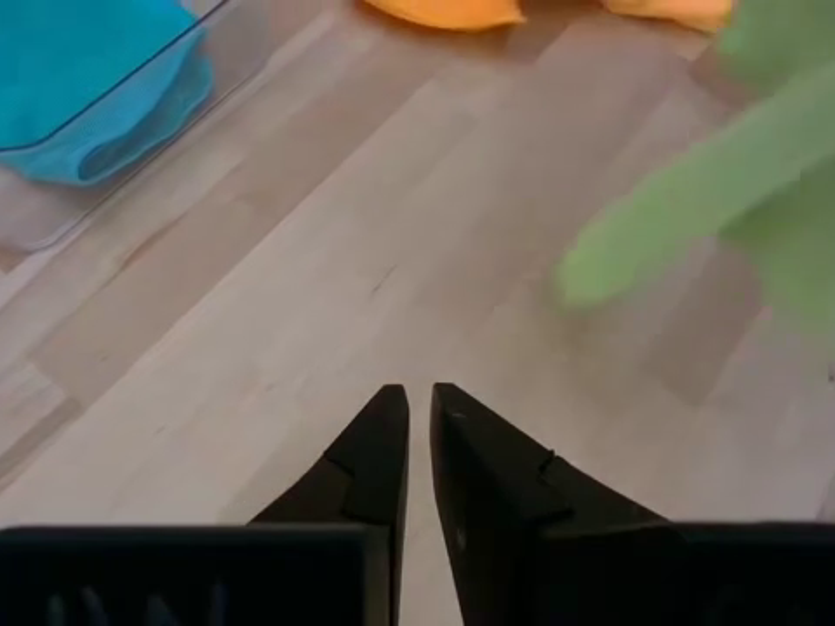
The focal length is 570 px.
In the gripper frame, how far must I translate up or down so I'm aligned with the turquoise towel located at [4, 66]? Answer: Up by 84 mm.
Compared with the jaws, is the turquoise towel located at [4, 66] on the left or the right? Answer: Left.
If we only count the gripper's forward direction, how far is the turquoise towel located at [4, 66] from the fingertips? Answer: 278 mm.
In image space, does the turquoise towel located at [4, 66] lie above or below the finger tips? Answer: Above.
